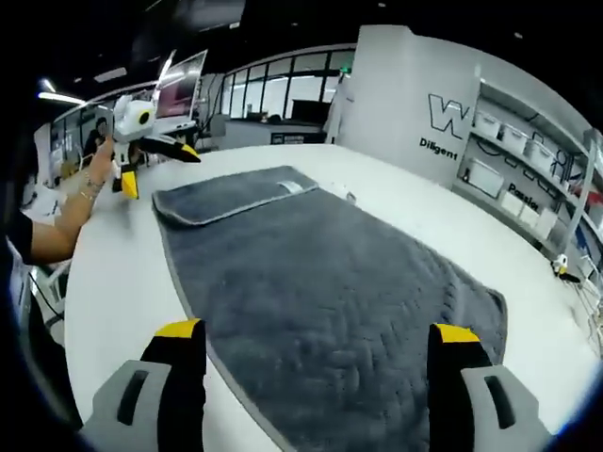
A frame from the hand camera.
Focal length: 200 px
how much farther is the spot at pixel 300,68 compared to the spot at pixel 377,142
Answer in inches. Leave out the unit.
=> 31.6
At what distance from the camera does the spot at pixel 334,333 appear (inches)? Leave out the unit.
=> 6.2
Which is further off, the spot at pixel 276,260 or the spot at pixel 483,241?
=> spot at pixel 483,241
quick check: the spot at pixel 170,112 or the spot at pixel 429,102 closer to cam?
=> spot at pixel 170,112
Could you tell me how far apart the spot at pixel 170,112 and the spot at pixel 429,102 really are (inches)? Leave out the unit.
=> 104.3
